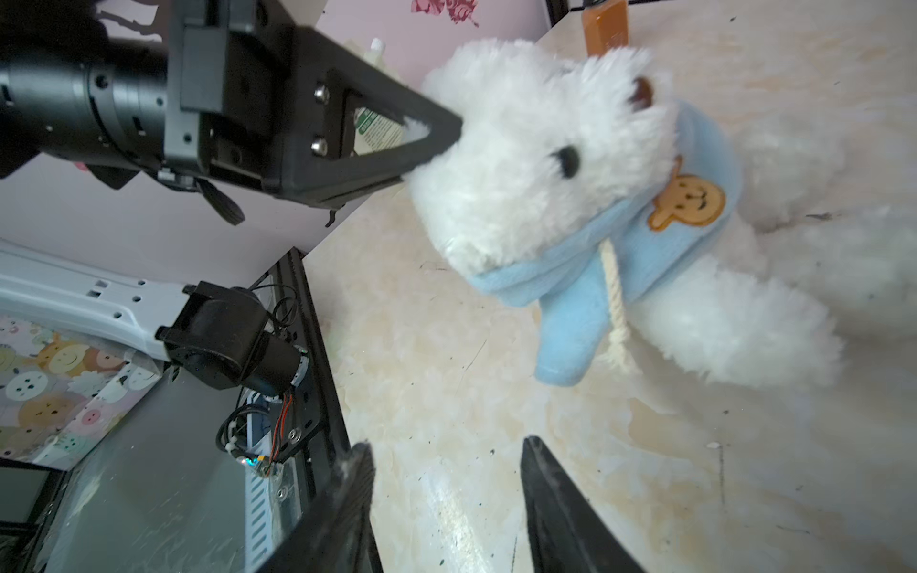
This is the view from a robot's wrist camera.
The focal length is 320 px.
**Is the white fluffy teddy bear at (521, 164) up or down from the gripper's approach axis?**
Up.

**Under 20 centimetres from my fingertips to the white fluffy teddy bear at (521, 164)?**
Yes.

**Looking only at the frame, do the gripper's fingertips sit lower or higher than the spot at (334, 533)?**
Higher.

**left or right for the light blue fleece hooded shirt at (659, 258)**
Right.

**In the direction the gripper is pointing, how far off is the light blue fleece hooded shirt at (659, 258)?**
7.7 centimetres.

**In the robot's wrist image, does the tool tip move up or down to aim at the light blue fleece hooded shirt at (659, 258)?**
Up.

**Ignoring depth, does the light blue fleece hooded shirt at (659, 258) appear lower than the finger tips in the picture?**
No.

